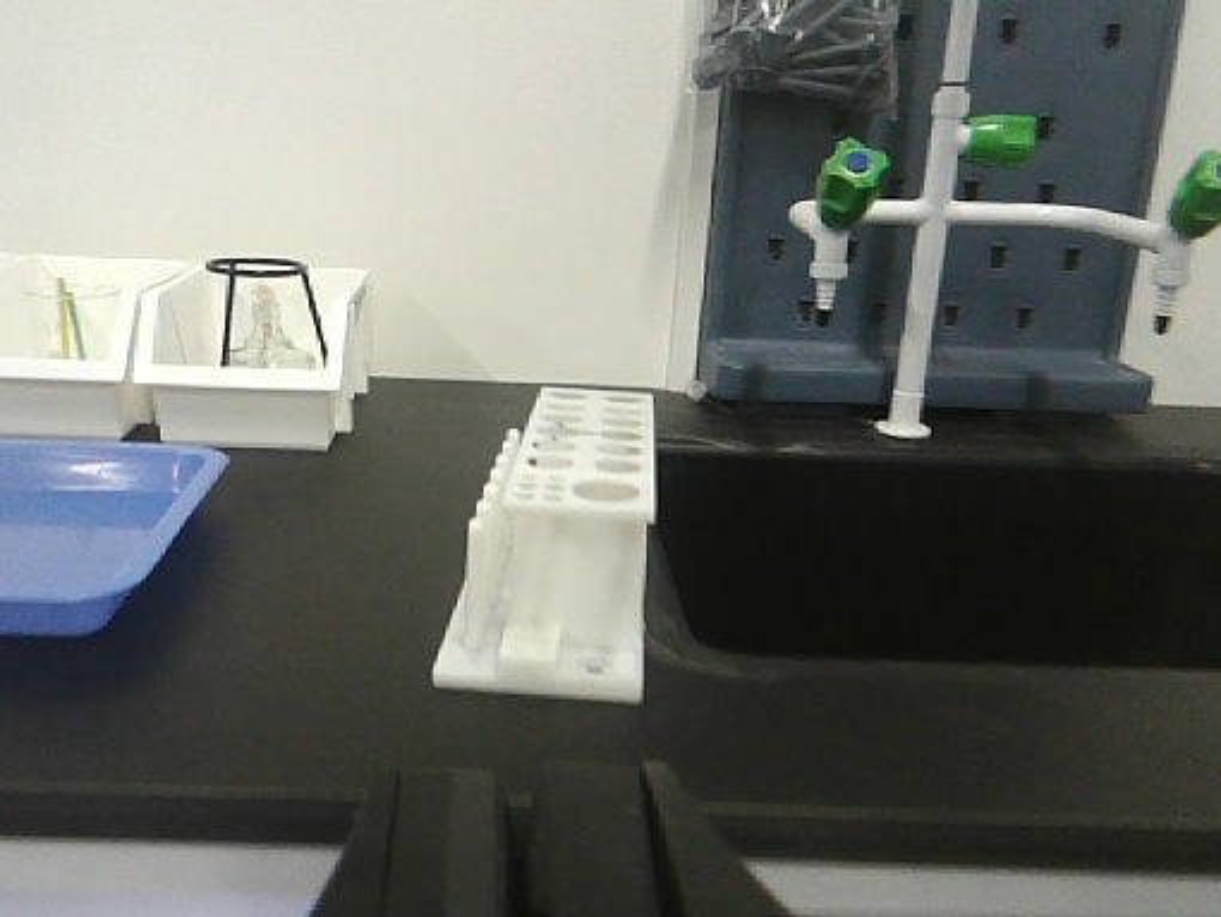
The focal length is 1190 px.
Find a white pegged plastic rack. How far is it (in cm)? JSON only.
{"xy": [551, 599], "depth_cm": 56.6}
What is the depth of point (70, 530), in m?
0.732
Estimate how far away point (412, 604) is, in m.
0.648
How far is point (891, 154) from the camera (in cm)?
105.7
